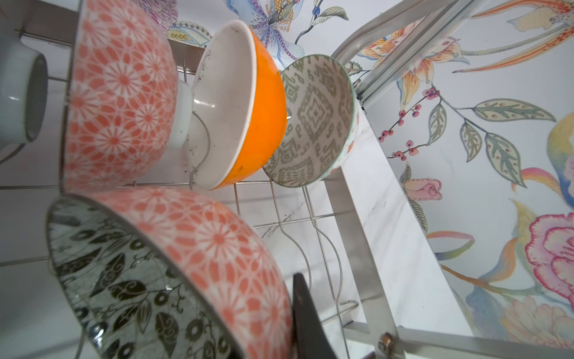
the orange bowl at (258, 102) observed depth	0.114 meters.
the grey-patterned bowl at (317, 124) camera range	0.229 meters.
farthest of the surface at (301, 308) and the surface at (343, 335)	The surface at (343, 335).
